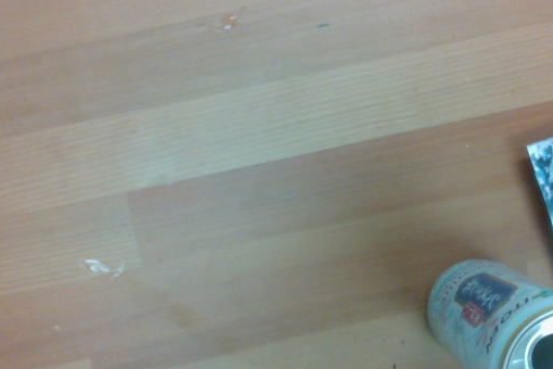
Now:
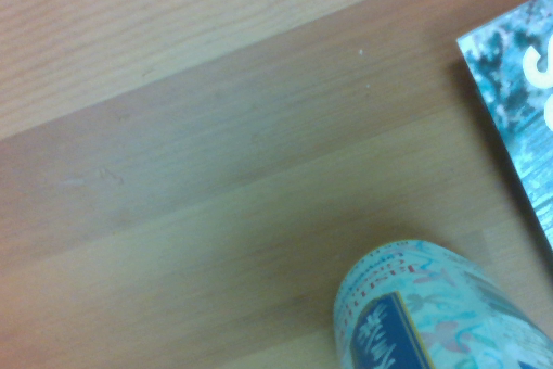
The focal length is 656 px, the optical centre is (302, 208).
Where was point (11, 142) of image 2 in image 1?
[252, 166]
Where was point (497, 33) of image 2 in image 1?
[550, 146]
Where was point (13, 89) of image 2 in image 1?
[260, 136]
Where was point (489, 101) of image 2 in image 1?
[541, 183]
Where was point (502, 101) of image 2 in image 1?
[549, 184]
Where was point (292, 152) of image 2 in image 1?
[416, 197]
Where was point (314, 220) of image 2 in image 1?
[424, 241]
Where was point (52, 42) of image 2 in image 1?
[288, 113]
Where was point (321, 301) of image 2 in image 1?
[420, 292]
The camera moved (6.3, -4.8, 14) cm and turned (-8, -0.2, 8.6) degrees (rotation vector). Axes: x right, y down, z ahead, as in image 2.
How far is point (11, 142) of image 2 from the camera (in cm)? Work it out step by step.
Same point in image 1: (252, 166)
Lens distortion: small
Without the rotation = (252, 166) rotated by (8, 0.2, -8.6) degrees = (241, 81)
Shift in x = 241 − 11 = 230 px
Pixels from centre = 241 − 302 = -61 px
Depth = (focal length × move right − pixels from centre × move ahead) ÷ shift = (656 × 6.3 − (-61) × 14) ÷ 230 = (4132.8 − (-854)) ÷ 230 = 4986.8 ÷ 230 = 21.7 cm
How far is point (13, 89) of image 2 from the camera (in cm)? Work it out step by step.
Same point in image 1: (260, 136)
Lens distortion: small
Without the rotation = (260, 136) rotated by (8, 0.2, -8.6) degrees = (244, 49)
Shift in x = 244 − 13 = 231 px
Pixels from centre = 244 − 302 = -58 px
Depth = (focal length × move right − pixels from centre × move ahead) ÷ shift = (656 × 6.3 − (-58) × 14) ÷ 231 = (4132.8 − (-812)) ÷ 231 = 4944.8 ÷ 231 = 21.4 cm
